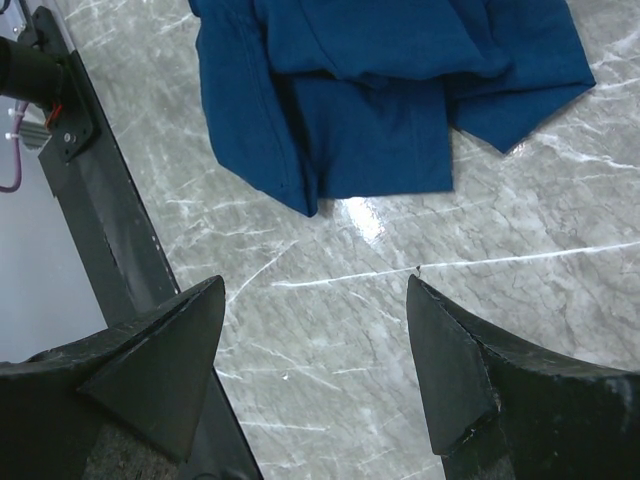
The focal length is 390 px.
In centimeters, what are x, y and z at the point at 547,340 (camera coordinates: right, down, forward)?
(14.6, 6.8, 26.0)

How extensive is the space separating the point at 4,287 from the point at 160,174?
0.338 metres

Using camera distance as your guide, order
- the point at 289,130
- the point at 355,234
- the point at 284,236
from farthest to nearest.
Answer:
the point at 284,236 → the point at 355,234 → the point at 289,130

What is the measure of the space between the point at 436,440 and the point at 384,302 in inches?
7.97

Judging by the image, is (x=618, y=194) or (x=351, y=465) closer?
(x=618, y=194)

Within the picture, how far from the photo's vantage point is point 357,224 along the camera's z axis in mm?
318

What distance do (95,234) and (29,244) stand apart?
143 millimetres

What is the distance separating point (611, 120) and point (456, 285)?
14.3 cm

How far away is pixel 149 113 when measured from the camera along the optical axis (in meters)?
0.421

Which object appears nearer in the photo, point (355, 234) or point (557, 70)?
point (557, 70)

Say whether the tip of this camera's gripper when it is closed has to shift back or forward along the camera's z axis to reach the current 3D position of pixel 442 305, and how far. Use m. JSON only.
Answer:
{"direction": "back", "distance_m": 0.038}

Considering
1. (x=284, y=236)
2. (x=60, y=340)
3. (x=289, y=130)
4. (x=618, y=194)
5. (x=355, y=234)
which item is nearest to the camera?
(x=618, y=194)

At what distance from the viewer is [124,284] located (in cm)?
43.7

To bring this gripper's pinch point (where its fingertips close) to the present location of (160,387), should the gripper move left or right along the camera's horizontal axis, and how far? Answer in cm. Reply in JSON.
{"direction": "left", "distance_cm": 3.5}

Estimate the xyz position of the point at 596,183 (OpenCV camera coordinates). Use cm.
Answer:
(17.0, -3.4, 24.6)

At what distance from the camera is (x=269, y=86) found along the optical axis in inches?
10.90

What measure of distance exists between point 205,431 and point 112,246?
0.749 ft

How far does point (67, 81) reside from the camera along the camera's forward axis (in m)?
0.464

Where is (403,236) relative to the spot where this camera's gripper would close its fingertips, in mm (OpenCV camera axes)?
(63, -20, 152)

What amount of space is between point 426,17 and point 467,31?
2.7 cm

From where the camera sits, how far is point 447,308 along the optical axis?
10.9cm

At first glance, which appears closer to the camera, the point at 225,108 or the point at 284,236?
the point at 225,108

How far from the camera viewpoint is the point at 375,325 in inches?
12.30

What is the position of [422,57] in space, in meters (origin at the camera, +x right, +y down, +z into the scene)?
(0.055, -0.105, 0.228)

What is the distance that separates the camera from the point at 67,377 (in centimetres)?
6.1

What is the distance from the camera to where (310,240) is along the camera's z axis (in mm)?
337

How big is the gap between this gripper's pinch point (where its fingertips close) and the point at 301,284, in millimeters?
195
